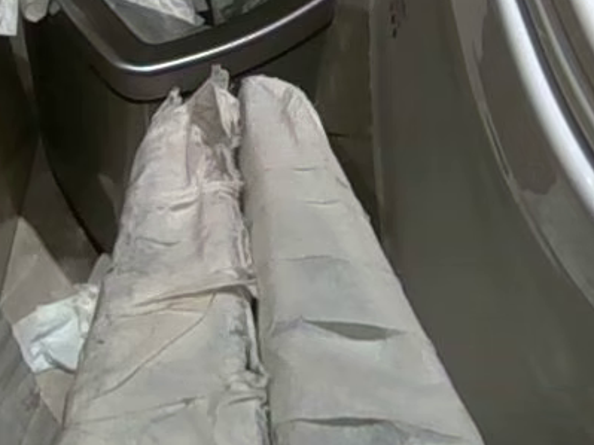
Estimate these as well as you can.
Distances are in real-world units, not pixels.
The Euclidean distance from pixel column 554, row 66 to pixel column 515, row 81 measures three centimetres.
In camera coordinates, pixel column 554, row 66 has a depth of forty-four centimetres.
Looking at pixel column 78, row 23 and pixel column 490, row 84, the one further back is pixel column 78, row 23.
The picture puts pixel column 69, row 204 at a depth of eighty centimetres.
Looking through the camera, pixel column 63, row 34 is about sixty-two centimetres away.
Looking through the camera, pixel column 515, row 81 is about forty-six centimetres away.
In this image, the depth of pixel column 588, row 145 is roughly forty-three centimetres.
